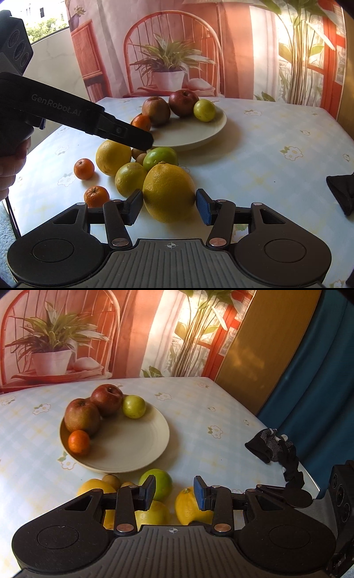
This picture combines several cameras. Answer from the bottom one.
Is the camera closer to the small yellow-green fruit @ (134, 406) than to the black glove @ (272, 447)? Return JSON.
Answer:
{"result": true}
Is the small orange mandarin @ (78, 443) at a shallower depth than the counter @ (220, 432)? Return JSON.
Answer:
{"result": true}
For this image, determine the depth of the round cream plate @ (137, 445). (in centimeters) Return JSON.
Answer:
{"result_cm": 27.9}
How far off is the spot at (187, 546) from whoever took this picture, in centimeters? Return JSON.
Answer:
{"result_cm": 5.1}
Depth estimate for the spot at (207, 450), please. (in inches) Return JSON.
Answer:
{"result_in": 12.9}
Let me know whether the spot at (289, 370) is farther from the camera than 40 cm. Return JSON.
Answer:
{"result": true}
